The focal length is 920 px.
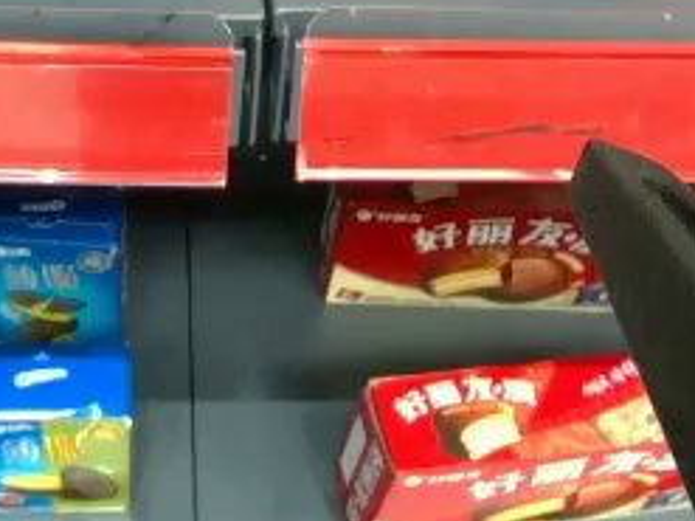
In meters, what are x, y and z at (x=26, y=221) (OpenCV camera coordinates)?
(-0.184, -0.022, 0.508)

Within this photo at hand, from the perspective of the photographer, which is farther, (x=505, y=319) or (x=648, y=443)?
(x=505, y=319)

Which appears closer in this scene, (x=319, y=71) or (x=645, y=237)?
(x=645, y=237)

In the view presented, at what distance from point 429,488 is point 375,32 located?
319mm

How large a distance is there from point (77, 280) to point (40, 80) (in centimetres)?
32.9

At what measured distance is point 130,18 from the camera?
23.0 cm

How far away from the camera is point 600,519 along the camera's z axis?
1.939 feet

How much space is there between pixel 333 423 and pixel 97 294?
17.5 centimetres

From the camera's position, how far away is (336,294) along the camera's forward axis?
66.3cm

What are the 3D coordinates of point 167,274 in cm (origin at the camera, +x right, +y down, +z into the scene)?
(-13.0, 1.1, 65.5)

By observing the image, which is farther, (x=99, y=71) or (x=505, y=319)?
(x=505, y=319)

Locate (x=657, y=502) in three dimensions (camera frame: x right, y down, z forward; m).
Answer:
(0.173, 0.139, 0.590)

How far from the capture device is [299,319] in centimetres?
65.4

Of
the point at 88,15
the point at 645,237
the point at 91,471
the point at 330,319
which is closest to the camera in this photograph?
the point at 645,237

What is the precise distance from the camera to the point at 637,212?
0.12 m

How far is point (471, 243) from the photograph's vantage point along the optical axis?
0.63 m

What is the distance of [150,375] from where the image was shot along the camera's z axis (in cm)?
61.0

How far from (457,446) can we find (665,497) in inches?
6.05

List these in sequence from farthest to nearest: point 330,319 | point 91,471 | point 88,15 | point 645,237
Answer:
point 330,319, point 91,471, point 88,15, point 645,237

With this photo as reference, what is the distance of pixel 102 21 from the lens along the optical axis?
0.23 metres

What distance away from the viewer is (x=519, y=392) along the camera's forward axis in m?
0.52

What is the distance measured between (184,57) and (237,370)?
41.3 centimetres

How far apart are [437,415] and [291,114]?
293 mm
